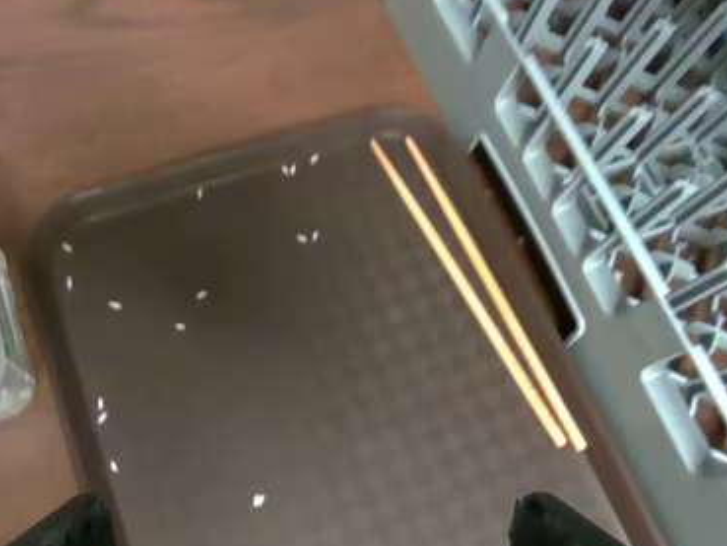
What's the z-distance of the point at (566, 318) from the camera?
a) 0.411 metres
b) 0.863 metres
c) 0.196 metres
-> a) 0.411 metres
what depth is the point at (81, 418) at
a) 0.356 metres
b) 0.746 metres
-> a) 0.356 metres
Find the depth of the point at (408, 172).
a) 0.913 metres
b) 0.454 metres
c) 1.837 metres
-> b) 0.454 metres
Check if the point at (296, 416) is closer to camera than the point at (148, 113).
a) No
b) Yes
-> b) Yes
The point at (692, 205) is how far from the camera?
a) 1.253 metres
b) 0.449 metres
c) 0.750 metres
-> b) 0.449 metres
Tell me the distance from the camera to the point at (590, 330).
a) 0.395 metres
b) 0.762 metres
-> a) 0.395 metres
